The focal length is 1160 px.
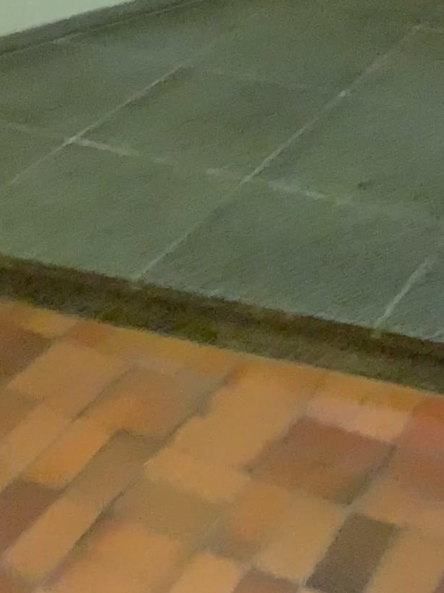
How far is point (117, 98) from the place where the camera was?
10.9ft

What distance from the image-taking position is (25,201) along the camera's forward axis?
2.84m

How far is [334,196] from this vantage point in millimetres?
2798

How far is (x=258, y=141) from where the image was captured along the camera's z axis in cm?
306

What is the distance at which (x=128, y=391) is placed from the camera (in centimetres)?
246

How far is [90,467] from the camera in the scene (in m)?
2.27

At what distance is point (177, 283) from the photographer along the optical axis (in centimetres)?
253

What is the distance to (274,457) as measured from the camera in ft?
7.44

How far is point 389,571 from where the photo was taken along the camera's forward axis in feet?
6.59
